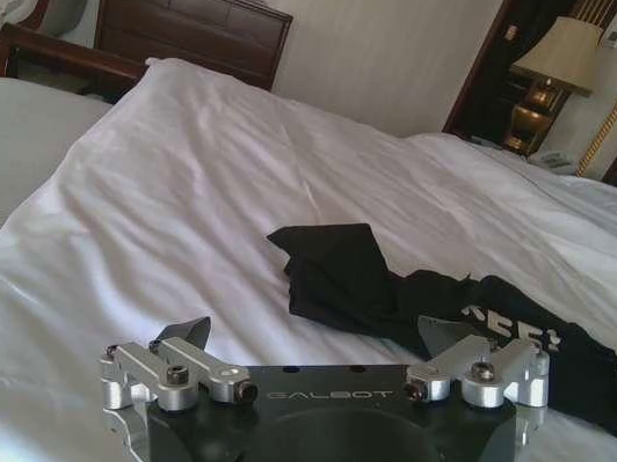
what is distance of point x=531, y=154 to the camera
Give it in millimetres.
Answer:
It's 2677 mm away.
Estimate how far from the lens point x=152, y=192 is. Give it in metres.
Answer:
About 0.619 m from the camera.
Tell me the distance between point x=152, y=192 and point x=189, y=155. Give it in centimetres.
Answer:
That's roughly 19.3 cm.
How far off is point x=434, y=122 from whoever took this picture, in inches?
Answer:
It's about 151.1 in away.
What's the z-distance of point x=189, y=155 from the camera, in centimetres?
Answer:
The depth is 79.5 cm.
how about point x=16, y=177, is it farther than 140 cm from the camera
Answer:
no
